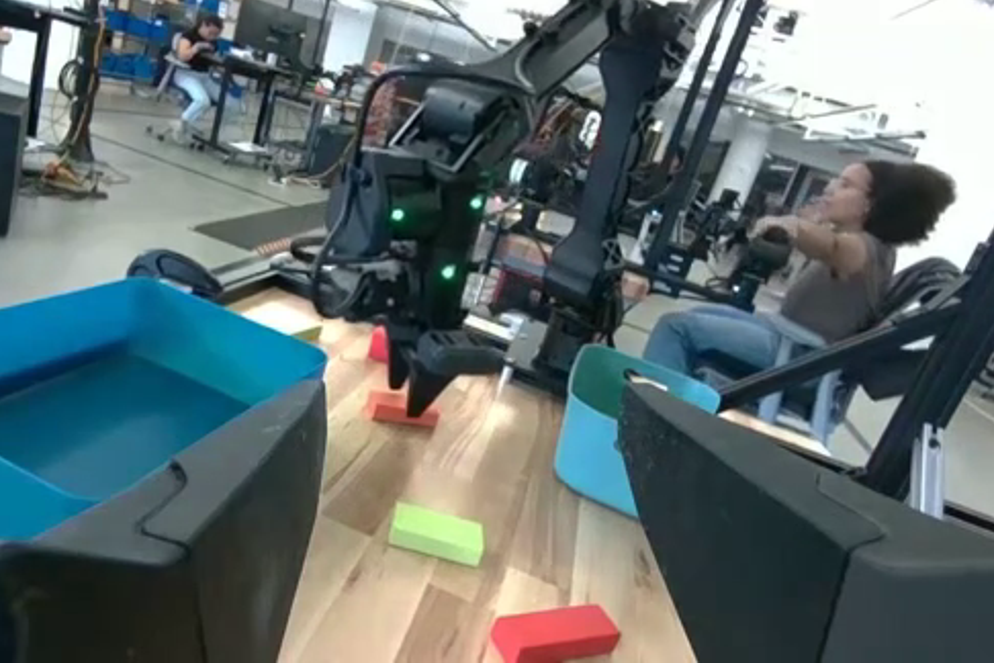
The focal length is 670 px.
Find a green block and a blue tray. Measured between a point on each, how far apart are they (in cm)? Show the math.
Green block: at (428, 531), depth ~ 43.2 cm
Blue tray: at (9, 410), depth ~ 43.9 cm
Gap in the image plane ~ 29.0 cm
Depth gap = 43.9 - 43.2 = 0.7 cm
Total distance = sqrt(gap in the image plane**2 + depth gap**2) = sqrt(29.0**2 + 0.7**2) = 29.0 cm
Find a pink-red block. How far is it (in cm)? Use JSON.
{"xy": [577, 629], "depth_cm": 38.1}
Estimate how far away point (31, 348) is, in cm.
46.3
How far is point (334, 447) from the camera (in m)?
0.520
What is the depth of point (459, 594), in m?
0.403
